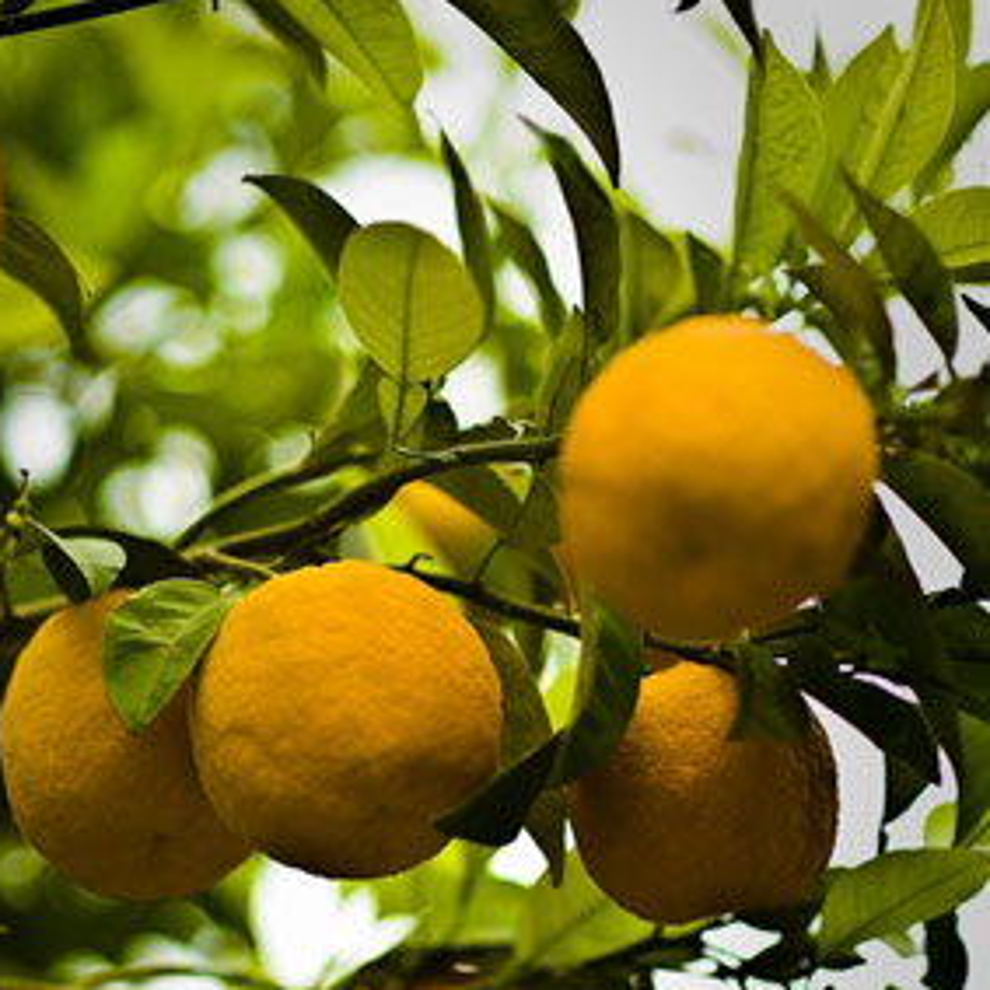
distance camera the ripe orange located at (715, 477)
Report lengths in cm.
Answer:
About 67.0 cm.
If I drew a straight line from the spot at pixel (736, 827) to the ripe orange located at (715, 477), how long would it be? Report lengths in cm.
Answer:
About 16.4 cm.
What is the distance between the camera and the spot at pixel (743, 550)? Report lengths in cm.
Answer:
About 67.1 cm.
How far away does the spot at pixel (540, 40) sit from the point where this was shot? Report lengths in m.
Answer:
About 0.810 m.
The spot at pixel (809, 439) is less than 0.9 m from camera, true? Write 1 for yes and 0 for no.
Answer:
1
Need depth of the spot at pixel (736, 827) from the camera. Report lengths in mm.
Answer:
About 813 mm.
